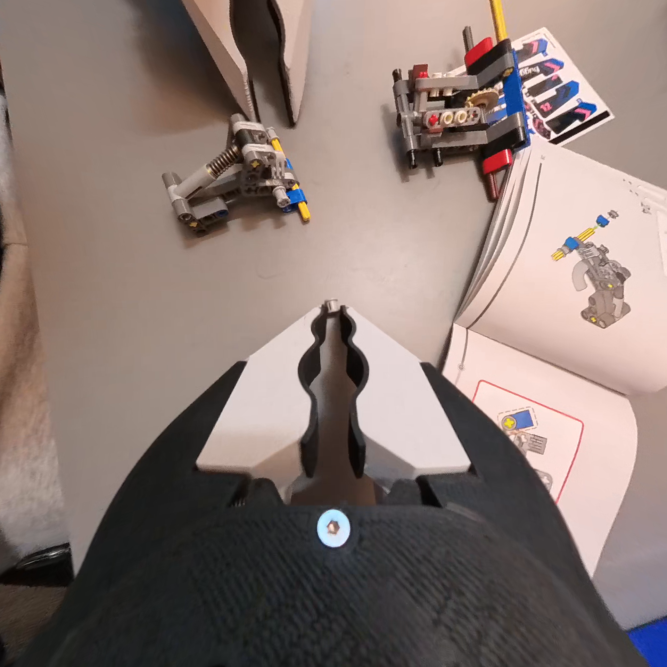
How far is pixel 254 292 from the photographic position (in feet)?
0.51

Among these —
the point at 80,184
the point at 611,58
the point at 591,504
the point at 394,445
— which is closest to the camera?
the point at 394,445

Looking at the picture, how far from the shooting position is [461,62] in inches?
7.28

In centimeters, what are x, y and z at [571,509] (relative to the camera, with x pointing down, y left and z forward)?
(8.8, -11.9, 14.0)

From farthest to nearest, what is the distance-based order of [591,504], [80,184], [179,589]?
[80,184] → [591,504] → [179,589]

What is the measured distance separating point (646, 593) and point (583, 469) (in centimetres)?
7.1

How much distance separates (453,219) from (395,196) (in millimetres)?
37

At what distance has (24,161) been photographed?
0.525ft

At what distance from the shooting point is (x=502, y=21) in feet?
0.51

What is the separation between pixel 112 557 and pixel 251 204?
0.16 m

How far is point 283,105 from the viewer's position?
17.4cm

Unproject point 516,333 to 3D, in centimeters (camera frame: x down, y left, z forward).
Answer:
(0.0, -9.8, 15.0)

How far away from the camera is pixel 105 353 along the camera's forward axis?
0.15m

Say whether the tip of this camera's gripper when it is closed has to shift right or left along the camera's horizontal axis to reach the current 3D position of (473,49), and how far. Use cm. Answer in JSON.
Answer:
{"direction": "right", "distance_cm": 8.2}

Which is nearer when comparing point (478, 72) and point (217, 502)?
point (217, 502)

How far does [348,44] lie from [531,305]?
0.659 feet

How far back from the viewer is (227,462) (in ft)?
0.21

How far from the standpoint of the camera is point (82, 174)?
161 millimetres

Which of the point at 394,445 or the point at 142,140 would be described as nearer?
the point at 394,445

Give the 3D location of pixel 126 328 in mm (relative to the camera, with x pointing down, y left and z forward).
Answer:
(-3, 111, 149)

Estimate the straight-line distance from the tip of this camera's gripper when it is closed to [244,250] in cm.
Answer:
6.1

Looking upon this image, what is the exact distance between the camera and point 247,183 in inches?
5.32

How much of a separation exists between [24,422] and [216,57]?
249mm

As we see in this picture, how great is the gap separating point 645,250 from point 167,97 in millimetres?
288

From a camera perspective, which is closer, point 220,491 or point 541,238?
point 220,491

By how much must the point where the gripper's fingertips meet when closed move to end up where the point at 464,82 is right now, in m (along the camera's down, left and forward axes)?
(-0.124, -0.072, 0.001)

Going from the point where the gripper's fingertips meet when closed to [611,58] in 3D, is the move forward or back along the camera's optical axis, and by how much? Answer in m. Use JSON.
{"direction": "forward", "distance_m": 0.038}
